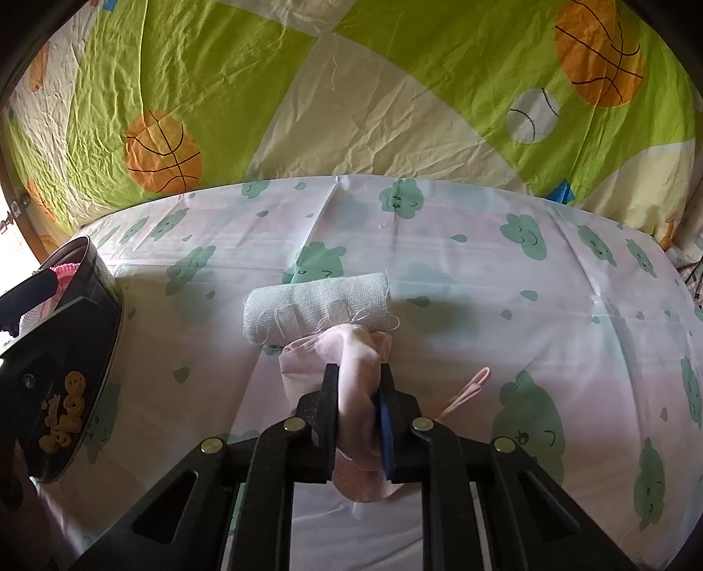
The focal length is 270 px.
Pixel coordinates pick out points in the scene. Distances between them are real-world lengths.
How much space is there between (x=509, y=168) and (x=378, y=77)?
172 millimetres

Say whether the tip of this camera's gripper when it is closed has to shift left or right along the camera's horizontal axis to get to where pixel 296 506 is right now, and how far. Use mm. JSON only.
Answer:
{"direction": "left", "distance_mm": 27}

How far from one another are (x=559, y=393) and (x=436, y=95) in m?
0.28

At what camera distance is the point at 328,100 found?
8.72 inches

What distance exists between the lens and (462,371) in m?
0.13

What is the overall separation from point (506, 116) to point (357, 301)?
256mm

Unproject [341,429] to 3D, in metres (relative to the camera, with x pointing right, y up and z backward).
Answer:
(-0.005, -0.045, -0.088)

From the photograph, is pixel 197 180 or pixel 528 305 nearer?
pixel 528 305

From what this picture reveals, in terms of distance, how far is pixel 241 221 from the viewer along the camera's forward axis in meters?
0.25

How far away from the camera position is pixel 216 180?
311mm

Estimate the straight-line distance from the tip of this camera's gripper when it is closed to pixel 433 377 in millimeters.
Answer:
39

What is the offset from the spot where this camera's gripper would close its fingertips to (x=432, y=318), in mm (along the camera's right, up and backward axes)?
(45, 27, -25)

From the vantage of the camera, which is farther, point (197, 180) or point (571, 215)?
point (197, 180)

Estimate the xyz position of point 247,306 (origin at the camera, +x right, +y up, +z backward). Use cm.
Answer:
(-5.9, -0.2, -14.1)

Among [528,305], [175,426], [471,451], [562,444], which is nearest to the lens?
[471,451]

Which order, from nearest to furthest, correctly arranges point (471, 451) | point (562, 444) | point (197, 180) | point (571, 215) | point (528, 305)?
point (471, 451), point (562, 444), point (528, 305), point (571, 215), point (197, 180)

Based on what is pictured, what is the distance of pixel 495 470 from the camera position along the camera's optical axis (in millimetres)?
56

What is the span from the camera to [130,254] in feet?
0.81

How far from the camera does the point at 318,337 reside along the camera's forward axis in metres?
0.13

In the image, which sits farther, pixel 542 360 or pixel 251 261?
pixel 251 261

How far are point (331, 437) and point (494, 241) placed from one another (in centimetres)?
19.6

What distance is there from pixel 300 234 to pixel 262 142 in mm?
155

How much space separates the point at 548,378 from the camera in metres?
0.12

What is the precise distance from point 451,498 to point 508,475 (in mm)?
19

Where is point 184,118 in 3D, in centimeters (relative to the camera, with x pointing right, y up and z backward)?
(-20.2, 21.9, -21.6)

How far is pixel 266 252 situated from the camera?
0.21 metres

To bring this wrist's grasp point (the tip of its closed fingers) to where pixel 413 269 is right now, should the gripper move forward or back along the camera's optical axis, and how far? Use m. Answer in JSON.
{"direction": "forward", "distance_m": 0.054}
